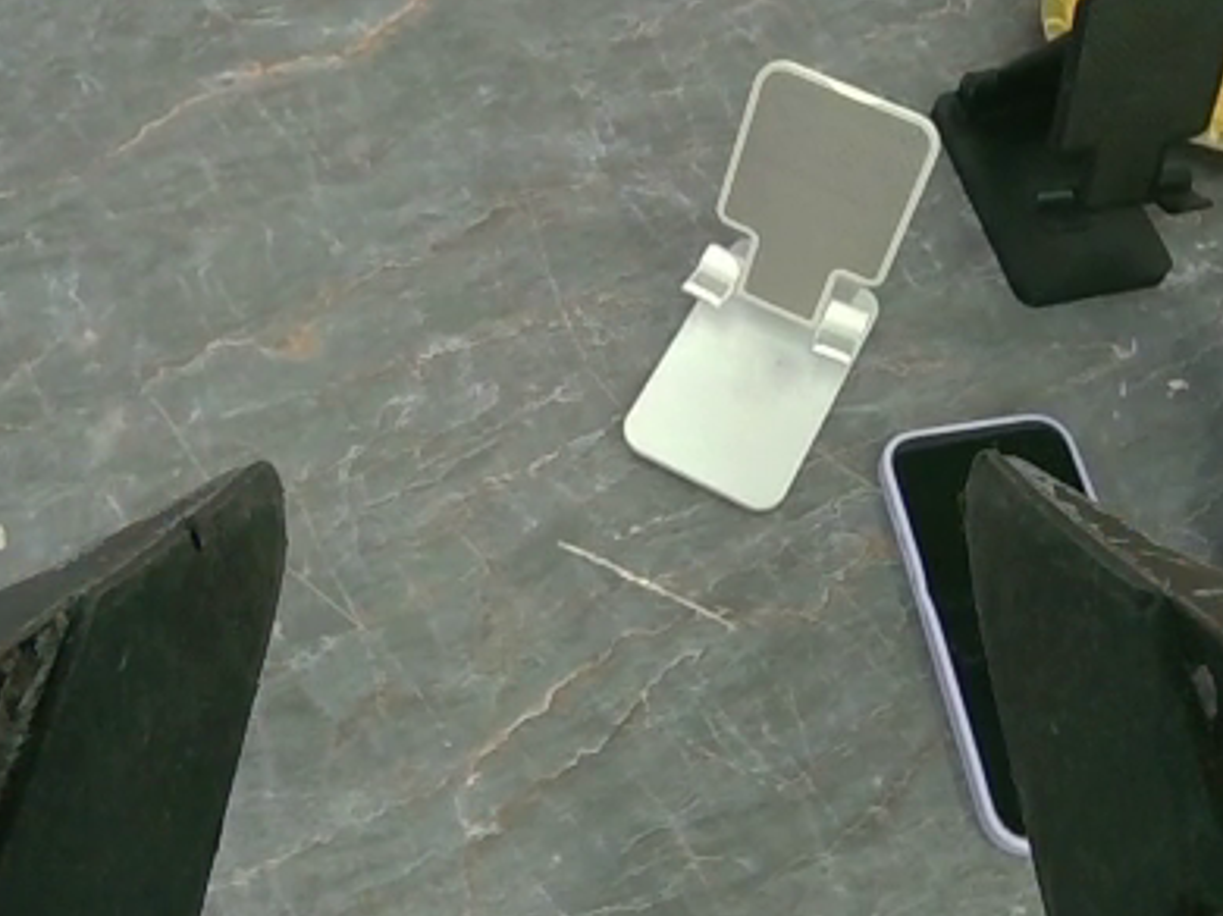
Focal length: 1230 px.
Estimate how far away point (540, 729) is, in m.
0.41
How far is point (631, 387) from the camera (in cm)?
47.9
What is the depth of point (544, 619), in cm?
42.8
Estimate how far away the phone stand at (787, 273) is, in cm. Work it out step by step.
Real size ~ 15.3 cm
Edges: (706, 488), (857, 89)
Size in pixels = sqrt((857 - 706)**2 + (488 - 89)**2) = 427 px
Distance = focal length * real size / size in pixels = 1230 * 15.3 / 427 = 44.1 cm
